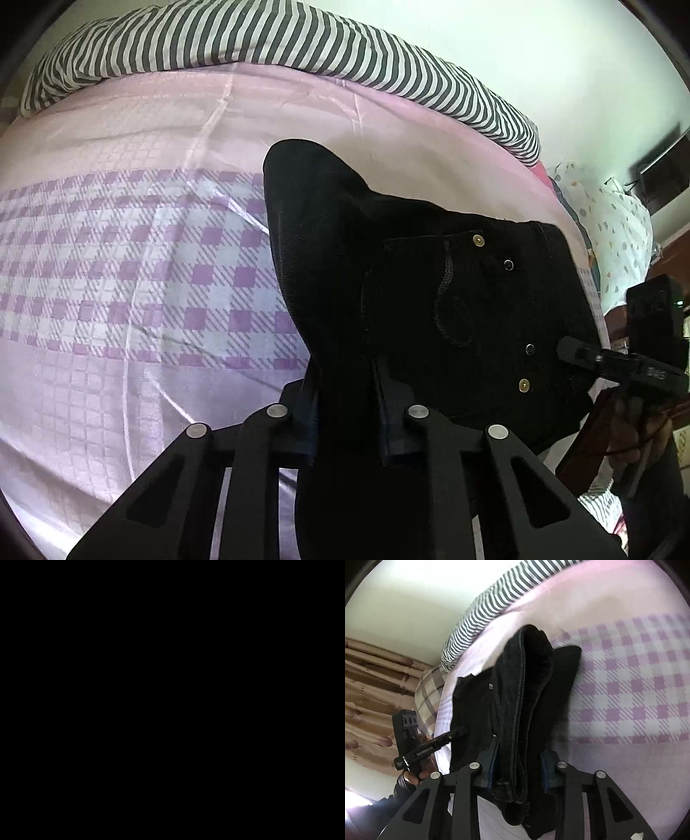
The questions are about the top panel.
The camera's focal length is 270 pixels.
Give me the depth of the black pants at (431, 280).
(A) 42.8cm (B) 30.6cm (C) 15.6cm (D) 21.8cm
(C) 15.6cm
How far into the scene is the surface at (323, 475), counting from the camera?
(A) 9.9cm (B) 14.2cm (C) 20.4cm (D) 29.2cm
(A) 9.9cm
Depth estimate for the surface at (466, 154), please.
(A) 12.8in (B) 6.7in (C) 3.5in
(A) 12.8in
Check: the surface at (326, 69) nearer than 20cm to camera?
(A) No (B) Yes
(A) No
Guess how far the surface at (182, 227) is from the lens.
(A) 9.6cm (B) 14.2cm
(B) 14.2cm
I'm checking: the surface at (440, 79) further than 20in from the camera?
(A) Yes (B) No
(B) No
